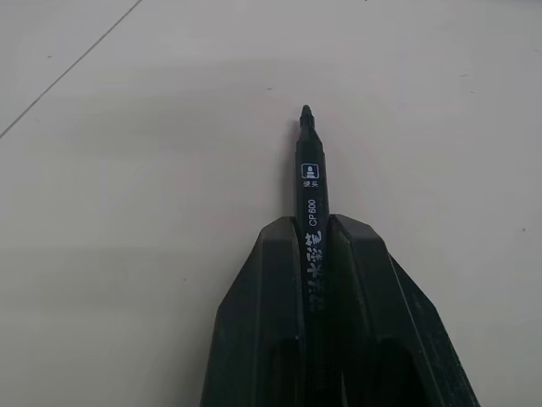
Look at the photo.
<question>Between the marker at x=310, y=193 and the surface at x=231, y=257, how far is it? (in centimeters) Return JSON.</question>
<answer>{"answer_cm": 2.7}</answer>
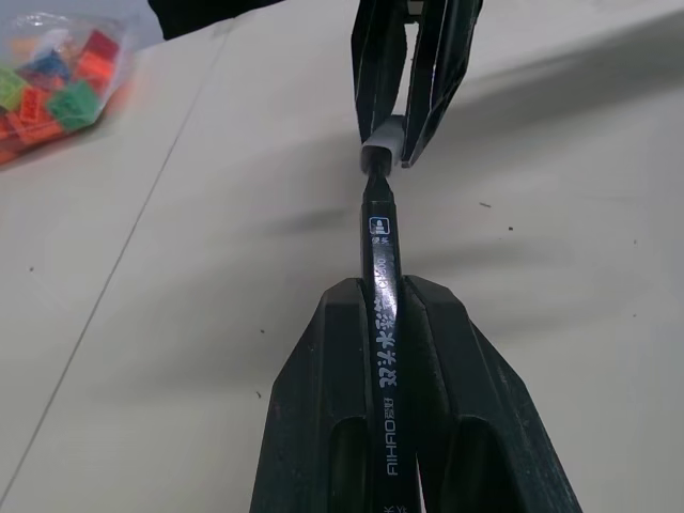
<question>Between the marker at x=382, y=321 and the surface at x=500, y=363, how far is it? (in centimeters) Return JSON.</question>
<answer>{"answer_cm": 2.5}</answer>
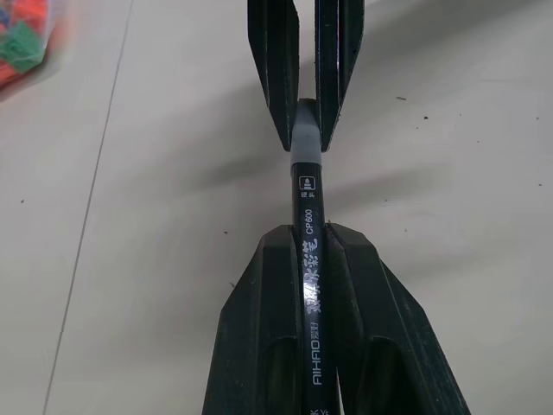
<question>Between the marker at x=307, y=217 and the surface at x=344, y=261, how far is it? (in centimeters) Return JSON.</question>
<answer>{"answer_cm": 2.3}</answer>
